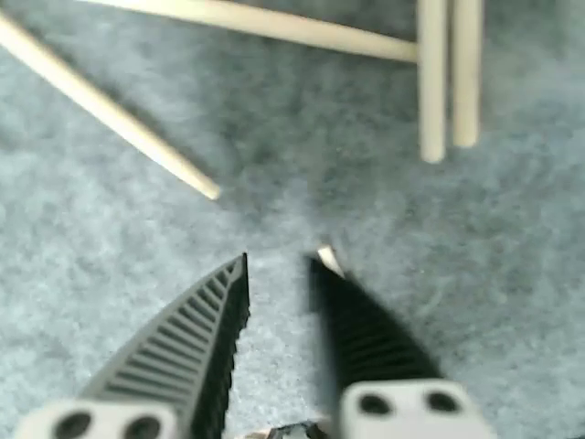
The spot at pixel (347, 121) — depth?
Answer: 0.123m
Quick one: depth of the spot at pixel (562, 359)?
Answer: 0.175m
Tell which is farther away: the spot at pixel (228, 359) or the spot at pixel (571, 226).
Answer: the spot at pixel (571, 226)
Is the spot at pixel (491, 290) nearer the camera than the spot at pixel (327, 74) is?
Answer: nope
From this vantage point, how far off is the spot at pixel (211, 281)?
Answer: 0.114m
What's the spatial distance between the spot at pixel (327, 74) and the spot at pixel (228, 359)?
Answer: 0.081m
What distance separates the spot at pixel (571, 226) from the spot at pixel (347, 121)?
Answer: 0.088m
